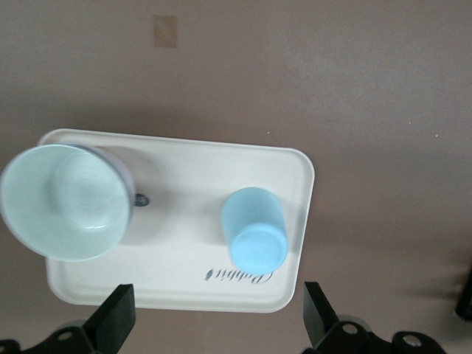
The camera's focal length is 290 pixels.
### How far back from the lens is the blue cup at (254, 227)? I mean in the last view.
around 25.8 centimetres

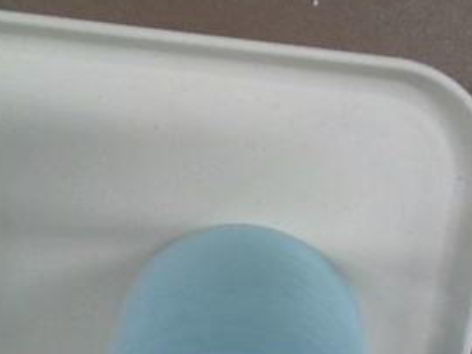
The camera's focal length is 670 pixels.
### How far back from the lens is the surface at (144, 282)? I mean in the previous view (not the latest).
around 36.3 centimetres

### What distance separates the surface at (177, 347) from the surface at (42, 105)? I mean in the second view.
around 9.3 centimetres

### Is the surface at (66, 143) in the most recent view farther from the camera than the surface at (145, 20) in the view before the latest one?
no

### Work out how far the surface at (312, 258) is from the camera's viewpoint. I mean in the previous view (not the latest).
around 36.8 centimetres

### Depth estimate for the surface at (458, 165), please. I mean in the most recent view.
around 19.1 centimetres

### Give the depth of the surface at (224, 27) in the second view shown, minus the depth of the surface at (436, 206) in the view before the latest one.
-16.7 centimetres

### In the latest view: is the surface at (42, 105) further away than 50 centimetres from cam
no

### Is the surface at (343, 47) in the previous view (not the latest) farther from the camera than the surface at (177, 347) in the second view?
yes

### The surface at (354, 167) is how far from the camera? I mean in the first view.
around 33.7 centimetres

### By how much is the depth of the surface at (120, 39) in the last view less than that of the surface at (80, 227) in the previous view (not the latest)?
12.6 centimetres

